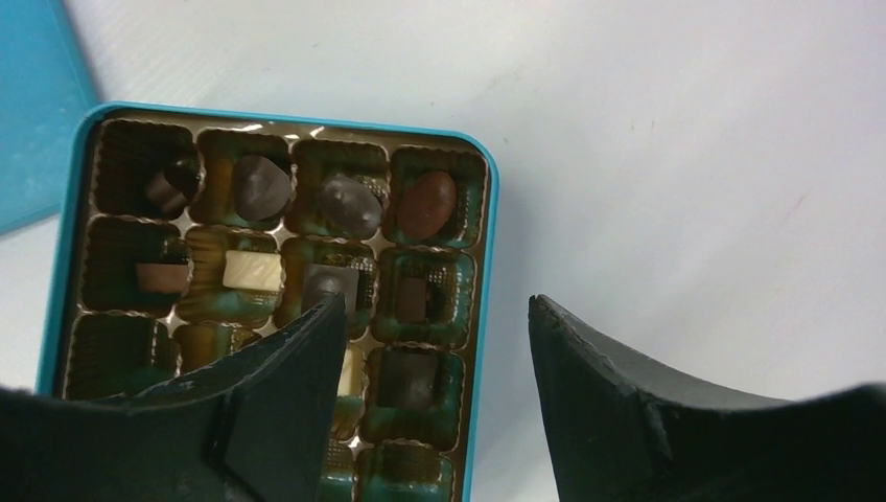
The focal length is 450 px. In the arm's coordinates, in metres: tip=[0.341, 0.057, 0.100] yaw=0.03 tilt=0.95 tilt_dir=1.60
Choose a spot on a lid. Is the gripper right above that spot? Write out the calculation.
Lid: at (47, 93)
Where the gripper would land: (437, 296)
Offset right in the image ≈ -0.216 m
Offset up in the image ≈ 0.111 m
Image right, in the arm's axes = (cos(yaw), sin(yaw)) = (cos(0.03), sin(0.03)) = (1.000, 0.030)
Image up, in the arm's axes = (-sin(yaw), cos(yaw)) = (-0.030, 1.000)
Move = offset right · image right + offset up · image up = -0.216 · (1.000, 0.030) + 0.111 · (-0.030, 1.000) = (-0.219, 0.105) m
Target = tip + move = (0.341, 0.057) + (-0.219, 0.105) = (0.122, 0.162) m
Length of the move = √((-0.219)² + 0.105²) = 0.243 m
Lined up (within 0.02 m)? 0.243 ≥ 0.02, so no
